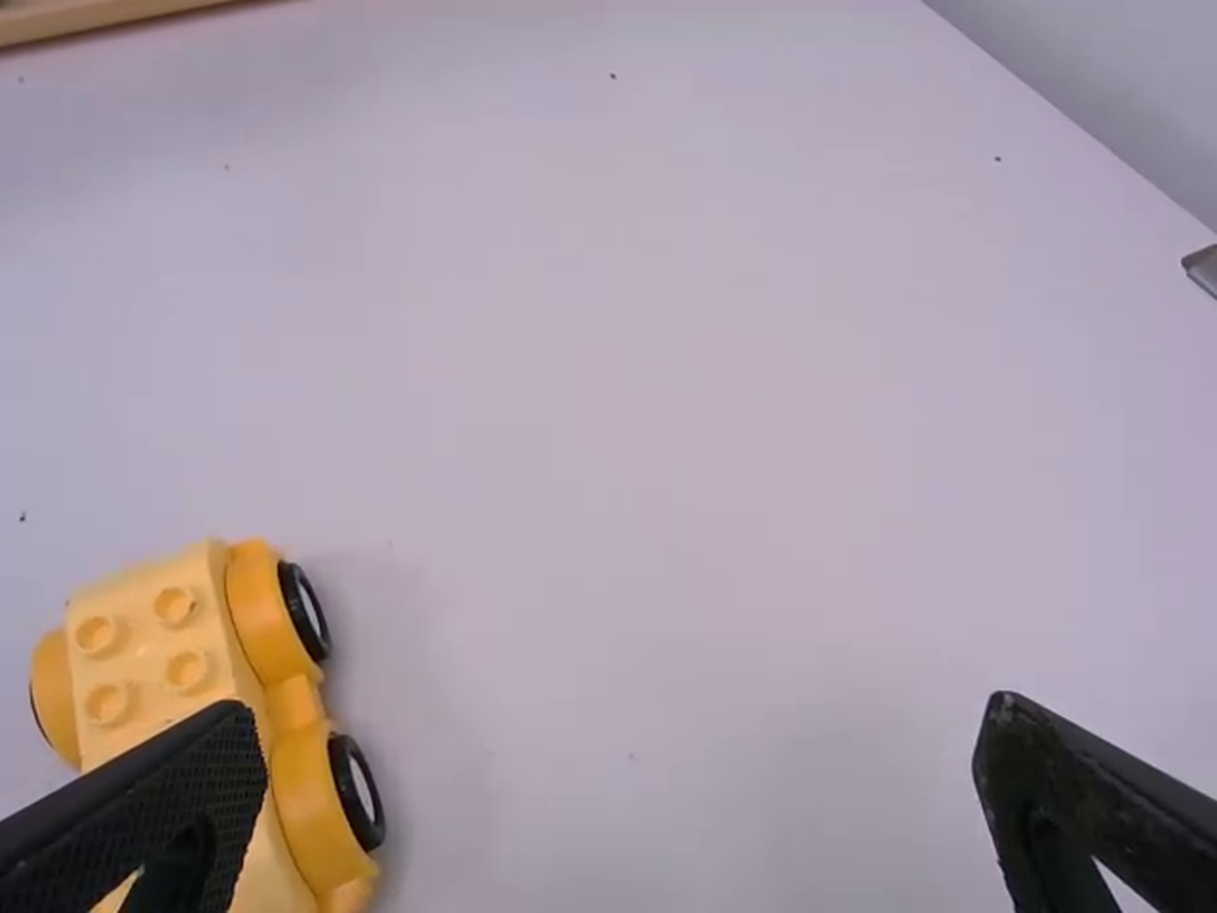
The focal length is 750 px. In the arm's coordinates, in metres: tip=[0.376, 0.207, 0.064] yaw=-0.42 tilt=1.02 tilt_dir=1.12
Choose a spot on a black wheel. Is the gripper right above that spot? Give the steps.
Black wheel: pixel (352, 775)
Where the gripper would land: (597, 835)
Offset right in the picture ≈ -0.056 m
Offset up in the picture ≈ 0.010 m
Picture right, in the arm's axes = (cos(yaw), sin(yaw)) = (cos(-0.42), sin(-0.42)) = (0.913, -0.408)
Picture up, in the arm's axes = (-sin(yaw), cos(yaw)) = (0.408, 0.913)
Move = offset right × picture right + offset up × picture up = -0.056 × (0.913, -0.408) + 0.010 × (0.408, 0.913) = (-0.047, 0.032) m
Goal = tip + move = (0.376, 0.207) + (-0.047, 0.032) = (0.329, 0.239) m
Distance to move = √((-0.047)² + 0.032²) = 0.057 m
Lined up (within 0.02 m)? 0.057 ≥ 0.02, so no
